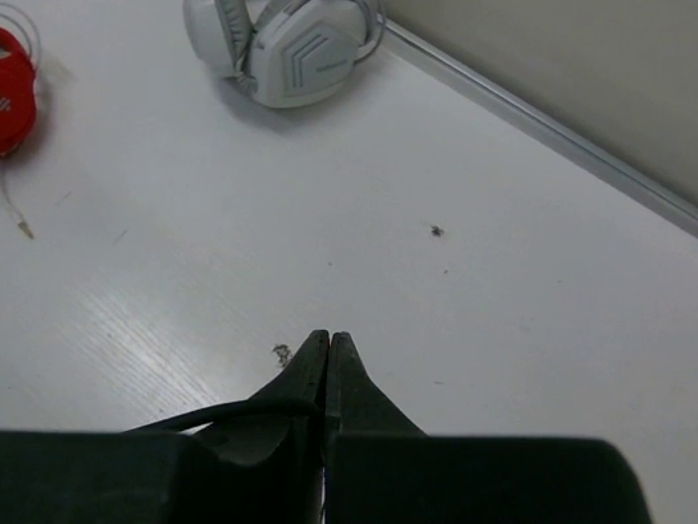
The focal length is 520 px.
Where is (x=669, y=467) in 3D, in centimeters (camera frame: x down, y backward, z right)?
(15.0, -37.3, 23.5)

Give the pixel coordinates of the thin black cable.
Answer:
(226, 410)

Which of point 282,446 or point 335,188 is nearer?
point 282,446

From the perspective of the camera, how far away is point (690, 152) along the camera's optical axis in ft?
1.51

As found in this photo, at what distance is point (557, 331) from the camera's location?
415 mm

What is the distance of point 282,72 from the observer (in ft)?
1.42

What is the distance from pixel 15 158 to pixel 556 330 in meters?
0.48

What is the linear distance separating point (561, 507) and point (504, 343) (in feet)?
1.30

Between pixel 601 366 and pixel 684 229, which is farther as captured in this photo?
pixel 684 229

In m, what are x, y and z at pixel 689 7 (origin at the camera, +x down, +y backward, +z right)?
(-0.185, -0.380, 0.248)

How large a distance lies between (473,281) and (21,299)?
0.36 meters

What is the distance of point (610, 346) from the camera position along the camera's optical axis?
1.349 feet

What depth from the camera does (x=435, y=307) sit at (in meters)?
0.42

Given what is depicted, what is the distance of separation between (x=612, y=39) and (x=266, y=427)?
18.61 inches

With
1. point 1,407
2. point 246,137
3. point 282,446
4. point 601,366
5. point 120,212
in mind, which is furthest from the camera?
point 246,137

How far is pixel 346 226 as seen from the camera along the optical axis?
44.5 cm

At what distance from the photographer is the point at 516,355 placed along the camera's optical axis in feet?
1.32

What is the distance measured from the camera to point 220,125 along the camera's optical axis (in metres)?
0.48
